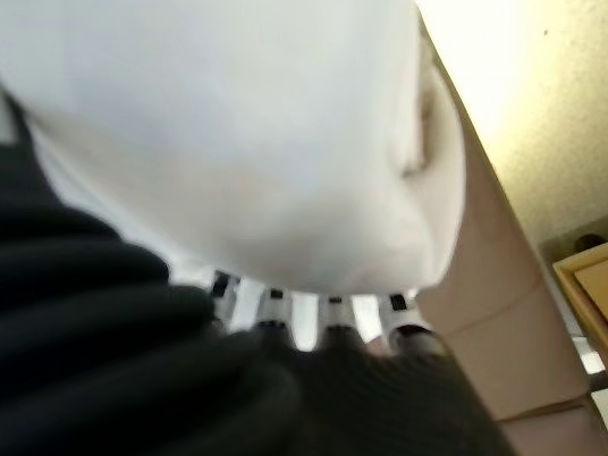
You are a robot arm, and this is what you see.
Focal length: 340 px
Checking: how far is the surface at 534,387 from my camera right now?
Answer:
Around 310 mm
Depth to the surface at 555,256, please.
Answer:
Around 415 mm
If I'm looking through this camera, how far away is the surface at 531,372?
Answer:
Around 299 mm
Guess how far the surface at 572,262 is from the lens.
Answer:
Around 426 mm
